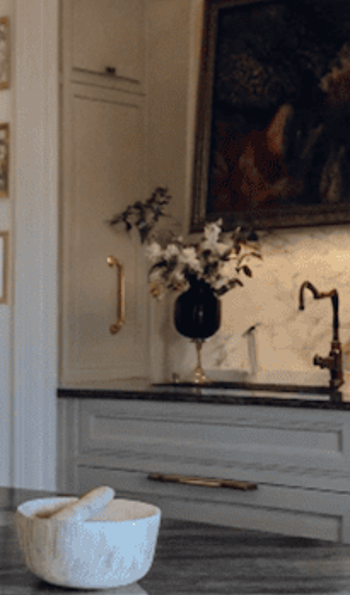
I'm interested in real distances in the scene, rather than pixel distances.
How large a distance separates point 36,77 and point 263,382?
1.38m

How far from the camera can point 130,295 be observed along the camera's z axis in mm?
4644

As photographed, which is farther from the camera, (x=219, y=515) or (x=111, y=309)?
(x=111, y=309)

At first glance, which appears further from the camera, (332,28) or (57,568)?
(332,28)

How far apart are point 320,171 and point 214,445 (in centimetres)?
113

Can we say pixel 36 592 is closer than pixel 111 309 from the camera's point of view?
Yes

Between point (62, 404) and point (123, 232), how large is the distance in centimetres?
74

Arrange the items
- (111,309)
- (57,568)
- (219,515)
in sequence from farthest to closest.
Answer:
(111,309) → (219,515) → (57,568)

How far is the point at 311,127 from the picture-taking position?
4412 millimetres

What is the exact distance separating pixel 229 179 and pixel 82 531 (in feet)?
10.5

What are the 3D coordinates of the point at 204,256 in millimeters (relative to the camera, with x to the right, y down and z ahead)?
(102, -144, 4316)

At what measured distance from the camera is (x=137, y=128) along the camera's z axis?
4677 mm

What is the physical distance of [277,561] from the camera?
1729 mm

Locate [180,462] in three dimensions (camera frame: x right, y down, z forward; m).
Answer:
(0.02, 0.53, 3.93)

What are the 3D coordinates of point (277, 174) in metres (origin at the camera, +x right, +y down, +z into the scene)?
(0.37, -0.45, 4.48)

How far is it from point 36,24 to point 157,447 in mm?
1545

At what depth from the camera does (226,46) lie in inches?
183

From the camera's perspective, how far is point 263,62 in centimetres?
456

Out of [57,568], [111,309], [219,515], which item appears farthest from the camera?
[111,309]

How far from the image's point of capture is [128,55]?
462 centimetres

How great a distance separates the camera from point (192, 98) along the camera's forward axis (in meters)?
4.75

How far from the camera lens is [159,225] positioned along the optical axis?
472cm

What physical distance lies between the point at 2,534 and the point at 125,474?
215cm
